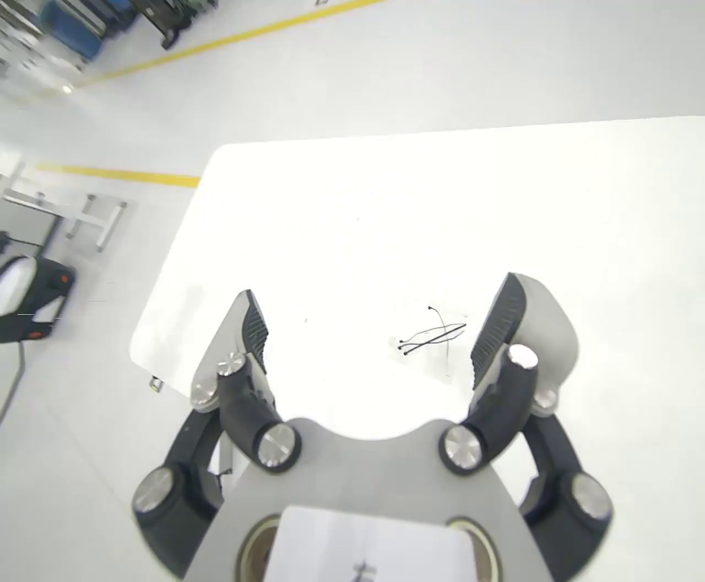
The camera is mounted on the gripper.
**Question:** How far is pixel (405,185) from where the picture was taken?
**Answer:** Pixel (405,185) lies at roughly 43.2 cm from the camera.

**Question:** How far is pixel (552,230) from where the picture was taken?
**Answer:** Pixel (552,230) lies at roughly 32.9 cm from the camera.

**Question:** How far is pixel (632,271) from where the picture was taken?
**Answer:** Pixel (632,271) lies at roughly 28.8 cm from the camera.

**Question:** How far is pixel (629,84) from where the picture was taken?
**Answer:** Pixel (629,84) lies at roughly 95.7 cm from the camera.

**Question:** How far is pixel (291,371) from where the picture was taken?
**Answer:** Pixel (291,371) lies at roughly 42.1 cm from the camera.

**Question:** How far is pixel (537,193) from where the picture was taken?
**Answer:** Pixel (537,193) lies at roughly 34.8 cm from the camera.

